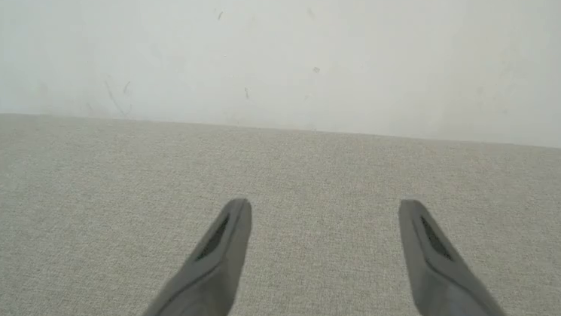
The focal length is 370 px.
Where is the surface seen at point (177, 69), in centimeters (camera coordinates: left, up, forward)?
(17.6, 15.3, 66.8)

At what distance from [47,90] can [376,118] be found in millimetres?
624

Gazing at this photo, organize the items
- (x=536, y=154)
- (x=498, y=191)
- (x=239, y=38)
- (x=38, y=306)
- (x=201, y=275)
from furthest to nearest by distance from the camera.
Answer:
(x=239, y=38) > (x=536, y=154) > (x=498, y=191) > (x=38, y=306) > (x=201, y=275)

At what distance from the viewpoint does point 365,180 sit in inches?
15.02

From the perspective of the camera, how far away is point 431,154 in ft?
1.41

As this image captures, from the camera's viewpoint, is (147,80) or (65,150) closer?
(65,150)

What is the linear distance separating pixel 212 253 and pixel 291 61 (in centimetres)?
55.0

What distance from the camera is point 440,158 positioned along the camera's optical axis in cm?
42.2

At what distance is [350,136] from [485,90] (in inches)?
9.94

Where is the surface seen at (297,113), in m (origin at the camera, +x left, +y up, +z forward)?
(-0.029, 0.078, 0.658)

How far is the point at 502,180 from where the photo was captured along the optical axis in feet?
1.24

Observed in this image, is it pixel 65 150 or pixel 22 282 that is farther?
pixel 65 150

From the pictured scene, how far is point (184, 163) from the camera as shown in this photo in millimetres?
427

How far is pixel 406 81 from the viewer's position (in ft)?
1.89

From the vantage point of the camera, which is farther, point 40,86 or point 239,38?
point 40,86

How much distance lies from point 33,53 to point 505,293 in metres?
0.82

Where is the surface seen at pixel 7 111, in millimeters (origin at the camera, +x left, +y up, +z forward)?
(553, 93, 815)

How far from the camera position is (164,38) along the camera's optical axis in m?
0.64

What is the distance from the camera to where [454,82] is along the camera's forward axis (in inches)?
22.01

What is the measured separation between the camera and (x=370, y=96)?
60.7cm

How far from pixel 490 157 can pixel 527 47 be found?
21.0cm

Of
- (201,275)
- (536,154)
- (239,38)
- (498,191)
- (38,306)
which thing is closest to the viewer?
(201,275)

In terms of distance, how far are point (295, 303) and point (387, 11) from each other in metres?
0.44
